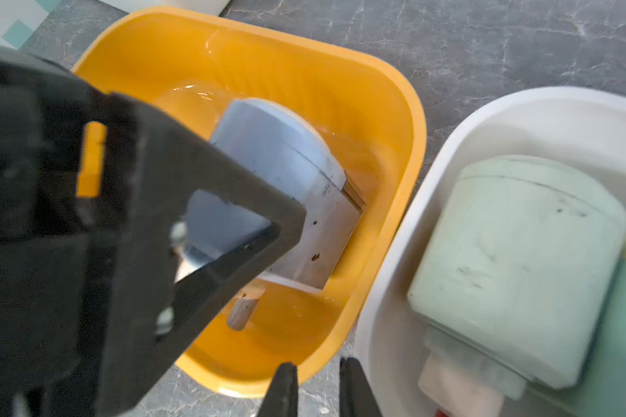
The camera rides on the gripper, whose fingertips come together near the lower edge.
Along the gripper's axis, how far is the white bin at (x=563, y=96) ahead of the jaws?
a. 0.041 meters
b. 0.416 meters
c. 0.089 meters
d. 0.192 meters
c
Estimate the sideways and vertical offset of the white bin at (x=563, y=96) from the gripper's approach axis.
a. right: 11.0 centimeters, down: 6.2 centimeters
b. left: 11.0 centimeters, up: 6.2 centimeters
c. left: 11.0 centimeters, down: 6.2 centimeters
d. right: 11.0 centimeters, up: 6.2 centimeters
d
